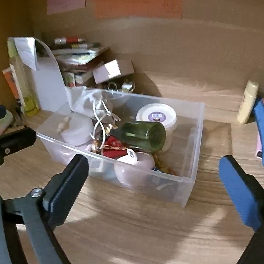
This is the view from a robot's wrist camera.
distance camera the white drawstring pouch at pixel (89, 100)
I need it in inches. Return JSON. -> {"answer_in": 11.1}
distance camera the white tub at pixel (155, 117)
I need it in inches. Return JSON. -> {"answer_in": 11.0}
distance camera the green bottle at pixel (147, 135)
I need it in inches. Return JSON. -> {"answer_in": 8.3}
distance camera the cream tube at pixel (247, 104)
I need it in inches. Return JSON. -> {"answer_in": 13.1}
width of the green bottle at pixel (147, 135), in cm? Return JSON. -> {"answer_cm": 3.8}
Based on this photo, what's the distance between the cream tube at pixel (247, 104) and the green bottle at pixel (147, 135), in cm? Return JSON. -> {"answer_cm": 24.9}
